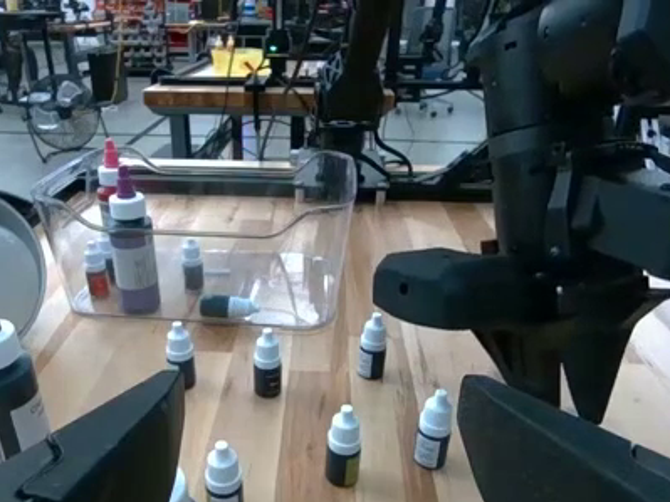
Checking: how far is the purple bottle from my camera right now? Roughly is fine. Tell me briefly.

I'd say 17 inches.

